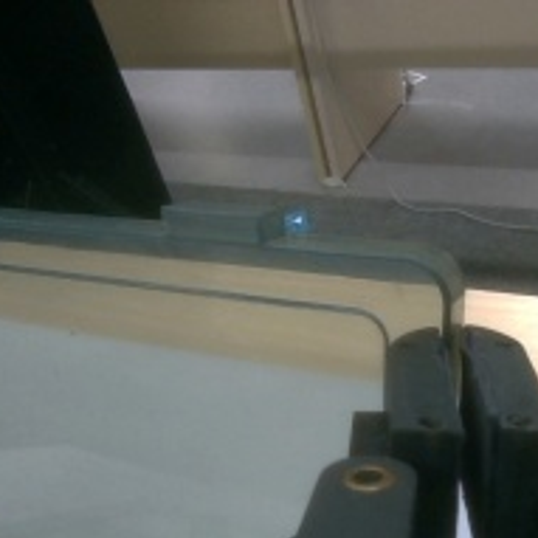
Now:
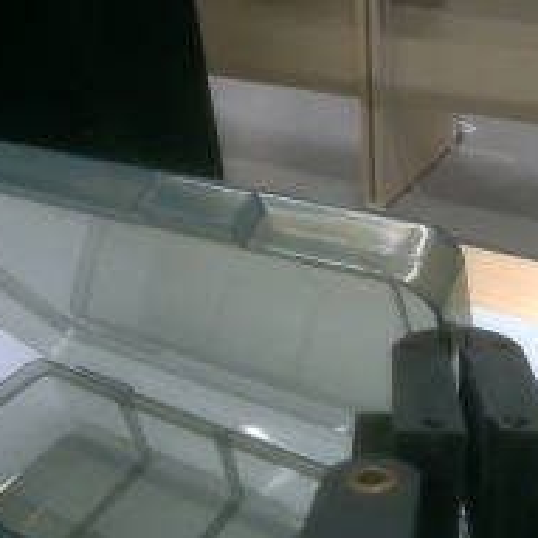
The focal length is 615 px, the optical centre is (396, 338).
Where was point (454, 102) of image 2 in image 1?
[395, 58]
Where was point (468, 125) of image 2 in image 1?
[417, 74]
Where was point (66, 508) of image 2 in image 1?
out of view
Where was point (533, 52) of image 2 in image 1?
out of view
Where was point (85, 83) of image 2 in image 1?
out of view
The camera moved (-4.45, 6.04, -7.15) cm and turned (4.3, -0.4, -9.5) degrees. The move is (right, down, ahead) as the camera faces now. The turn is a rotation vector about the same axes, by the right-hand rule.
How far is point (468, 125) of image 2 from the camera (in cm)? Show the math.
Match in image 1: (417, 74)
Lens distortion: small
Corrected for the turn = (417, 74) rotated by (-4.3, 0.4, 9.5) degrees = (459, 134)
Parallax in x = 459 − 468 = -9 px, too small to triangulate
Estimated depth ≈ 241.7 cm
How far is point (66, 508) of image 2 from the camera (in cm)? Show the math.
Match in image 1: out of view, so can't triangulate
Estimated depth ≈ 24.5 cm
